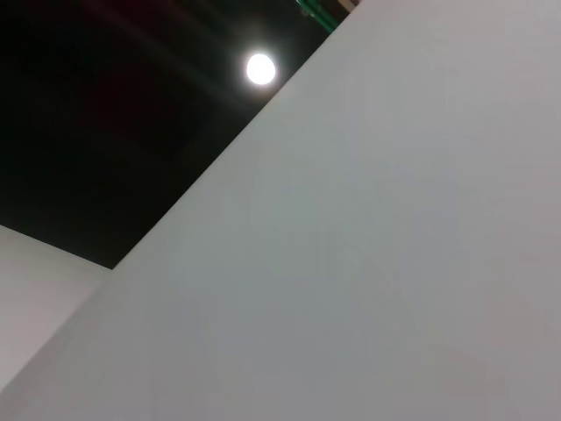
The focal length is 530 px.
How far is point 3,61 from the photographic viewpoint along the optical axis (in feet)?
14.01

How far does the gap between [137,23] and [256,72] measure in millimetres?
1054

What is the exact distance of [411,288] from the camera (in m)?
0.68

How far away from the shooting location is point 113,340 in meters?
1.17

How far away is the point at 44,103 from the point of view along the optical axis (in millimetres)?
4465

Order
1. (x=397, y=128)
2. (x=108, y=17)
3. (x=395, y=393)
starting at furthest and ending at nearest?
(x=108, y=17), (x=397, y=128), (x=395, y=393)

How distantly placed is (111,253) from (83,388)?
4.19m

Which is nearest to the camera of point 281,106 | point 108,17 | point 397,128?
point 397,128

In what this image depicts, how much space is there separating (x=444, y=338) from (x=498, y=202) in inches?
7.00

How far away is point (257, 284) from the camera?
899 mm

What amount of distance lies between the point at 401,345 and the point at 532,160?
272mm

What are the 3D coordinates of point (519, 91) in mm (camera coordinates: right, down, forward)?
(307, -159, 708)

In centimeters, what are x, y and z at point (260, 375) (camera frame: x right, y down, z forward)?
(-3.8, 24.0, 78.1)

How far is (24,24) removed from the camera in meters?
4.18

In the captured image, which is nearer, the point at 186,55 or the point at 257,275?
the point at 257,275

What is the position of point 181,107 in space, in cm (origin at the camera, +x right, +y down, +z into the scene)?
(-93.8, -92.9, 473.9)

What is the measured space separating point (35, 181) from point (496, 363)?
479.8cm

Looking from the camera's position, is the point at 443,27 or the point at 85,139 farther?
the point at 85,139

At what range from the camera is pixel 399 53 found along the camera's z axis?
37.55 inches

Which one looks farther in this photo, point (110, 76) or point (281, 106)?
point (110, 76)

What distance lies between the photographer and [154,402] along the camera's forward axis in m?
0.93

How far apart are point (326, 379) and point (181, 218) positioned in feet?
2.18

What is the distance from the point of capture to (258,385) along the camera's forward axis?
30.41 inches
